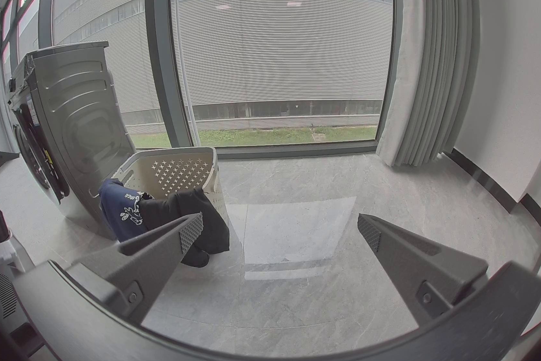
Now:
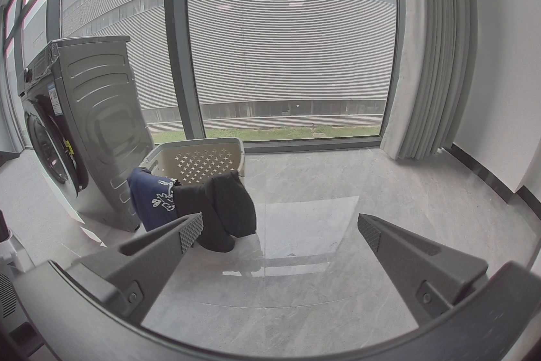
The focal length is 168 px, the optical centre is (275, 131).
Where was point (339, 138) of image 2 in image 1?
[332, 143]
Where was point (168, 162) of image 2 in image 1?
[144, 171]
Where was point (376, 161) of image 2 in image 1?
[370, 168]
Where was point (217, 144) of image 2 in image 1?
[193, 153]
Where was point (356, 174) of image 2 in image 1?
[348, 183]
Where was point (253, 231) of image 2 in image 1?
[226, 249]
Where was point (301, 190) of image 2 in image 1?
[286, 201]
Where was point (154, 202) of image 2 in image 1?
[122, 216]
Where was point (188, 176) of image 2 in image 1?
[166, 185]
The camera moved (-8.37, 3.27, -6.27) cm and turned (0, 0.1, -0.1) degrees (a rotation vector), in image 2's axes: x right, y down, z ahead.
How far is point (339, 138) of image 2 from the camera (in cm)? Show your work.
In image 1: (332, 143)
Lens distortion: small
Corrected for the turn = (332, 143) rotated by (0, -0.1, 0.1) degrees = (332, 143)
Shift in x = 332 - 339 = -7 px, too small to triangulate
Estimated depth ~ 128.5 cm
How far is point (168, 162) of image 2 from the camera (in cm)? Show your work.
In image 1: (144, 171)
Lens distortion: too large to triangulate
Estimated depth ~ 65.2 cm
